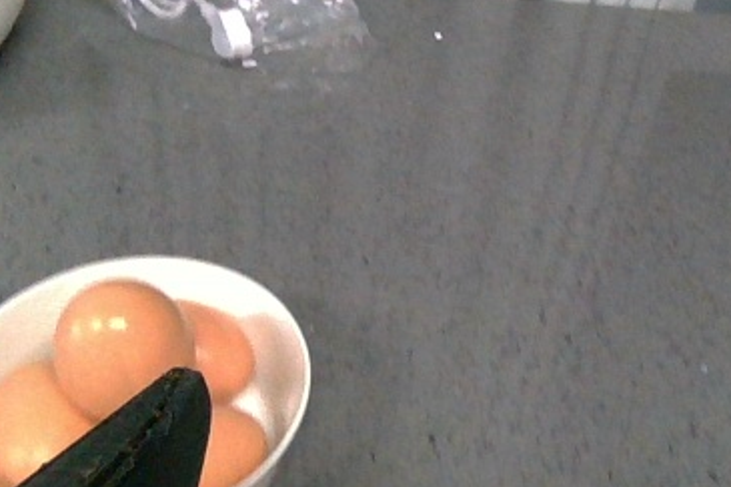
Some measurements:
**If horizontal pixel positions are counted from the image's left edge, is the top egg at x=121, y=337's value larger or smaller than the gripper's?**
smaller

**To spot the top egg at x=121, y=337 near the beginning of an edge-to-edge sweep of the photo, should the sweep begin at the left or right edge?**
left

